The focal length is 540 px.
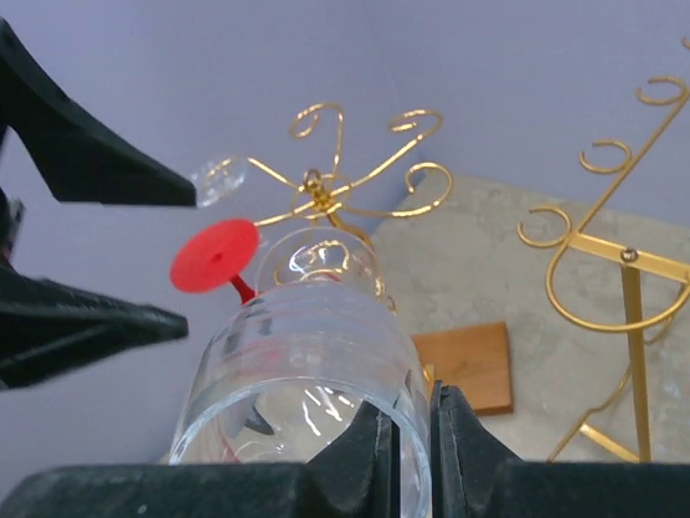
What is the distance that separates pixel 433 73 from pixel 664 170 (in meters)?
0.362

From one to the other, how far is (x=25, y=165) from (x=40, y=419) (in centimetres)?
29.8

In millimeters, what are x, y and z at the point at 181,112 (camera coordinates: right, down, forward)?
(-195, -178, 699)

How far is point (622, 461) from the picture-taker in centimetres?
49.8

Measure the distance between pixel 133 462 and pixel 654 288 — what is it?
73.0 centimetres

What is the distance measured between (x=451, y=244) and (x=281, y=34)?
1.233 feet

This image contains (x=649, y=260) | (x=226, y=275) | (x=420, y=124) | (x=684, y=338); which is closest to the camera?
(x=649, y=260)

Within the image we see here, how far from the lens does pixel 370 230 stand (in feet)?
3.041

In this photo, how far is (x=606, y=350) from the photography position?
23.13 inches

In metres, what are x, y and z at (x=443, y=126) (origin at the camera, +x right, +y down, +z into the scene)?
(0.162, -0.216, 0.874)

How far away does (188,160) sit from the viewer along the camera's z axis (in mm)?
720

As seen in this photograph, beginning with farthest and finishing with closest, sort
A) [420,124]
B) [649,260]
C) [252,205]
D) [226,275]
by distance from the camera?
1. [420,124]
2. [252,205]
3. [226,275]
4. [649,260]

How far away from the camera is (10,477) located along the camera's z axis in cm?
68.5

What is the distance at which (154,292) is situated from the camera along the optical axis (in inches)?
29.07

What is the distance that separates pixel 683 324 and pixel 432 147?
20.17 inches

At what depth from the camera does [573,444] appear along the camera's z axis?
1.751 feet

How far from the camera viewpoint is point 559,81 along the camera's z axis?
65.8 cm

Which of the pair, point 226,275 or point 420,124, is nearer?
point 226,275

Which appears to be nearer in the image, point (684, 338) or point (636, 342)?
point (636, 342)

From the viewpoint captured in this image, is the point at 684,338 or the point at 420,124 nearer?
the point at 684,338

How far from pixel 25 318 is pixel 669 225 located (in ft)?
2.325

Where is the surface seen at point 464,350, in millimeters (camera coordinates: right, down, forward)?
(149, 114, 652)

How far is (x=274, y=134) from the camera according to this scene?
0.785 metres
